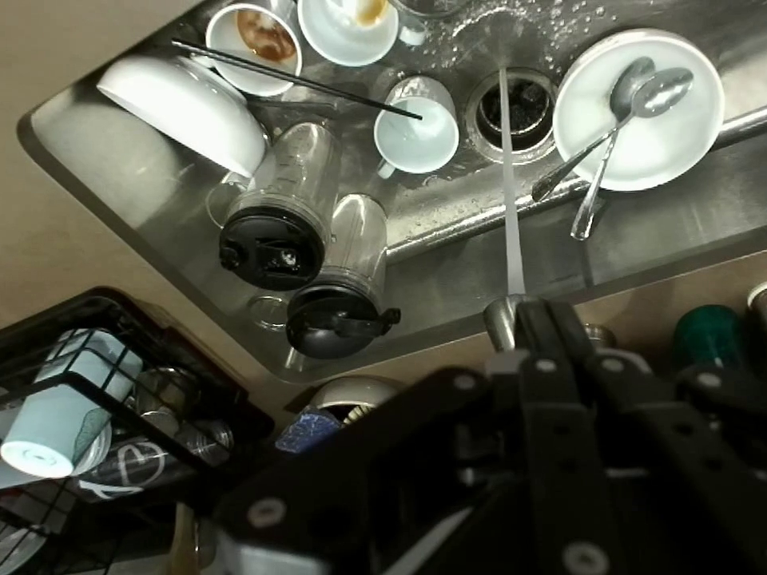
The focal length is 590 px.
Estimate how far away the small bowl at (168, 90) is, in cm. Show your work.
True size ≈ 7.7 cm
Opposite edges: (170, 136), (211, 71)
Size in pixels = √((211 − 170)² + (136 − 71)²) = 77 px
Depth = focal length × true size ÷ size in pixels = 590 × 7.7 ÷ 77 = 59.0 cm
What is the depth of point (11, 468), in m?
0.58
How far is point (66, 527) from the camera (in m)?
0.81
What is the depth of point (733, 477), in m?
0.09
